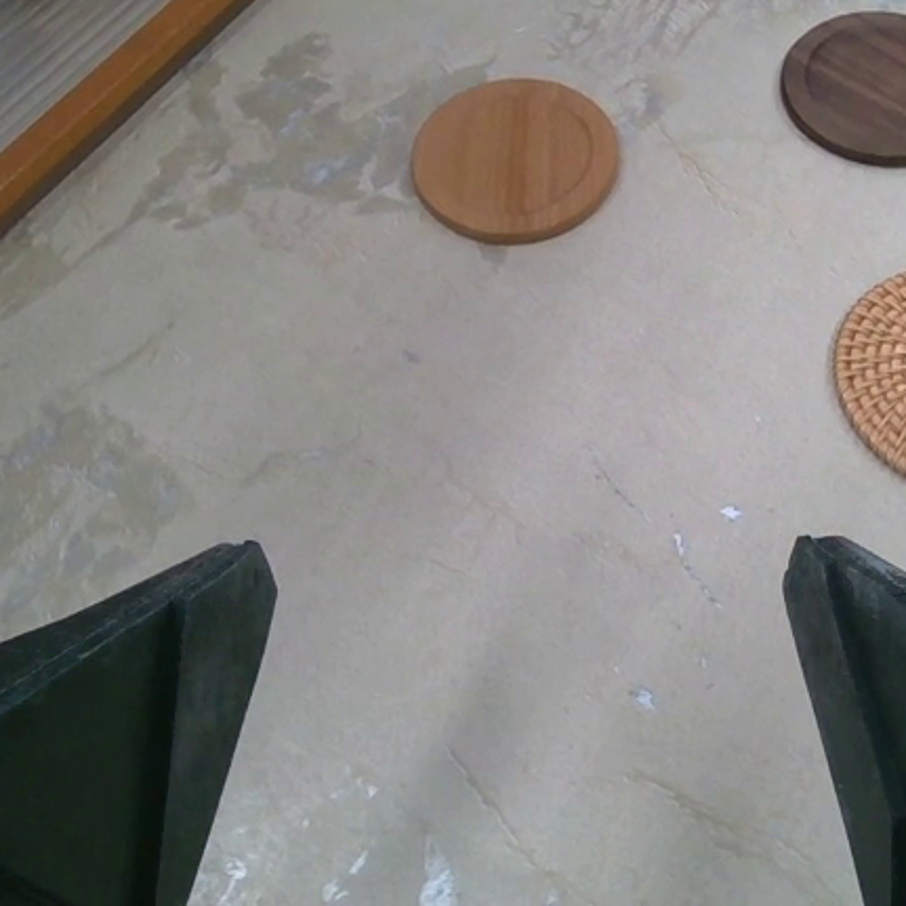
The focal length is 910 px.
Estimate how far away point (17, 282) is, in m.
0.380
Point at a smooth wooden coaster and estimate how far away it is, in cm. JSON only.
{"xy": [883, 80], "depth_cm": 40.1}
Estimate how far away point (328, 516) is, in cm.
32.6
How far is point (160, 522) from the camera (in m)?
0.328
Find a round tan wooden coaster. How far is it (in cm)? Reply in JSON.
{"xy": [518, 150], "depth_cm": 39.2}
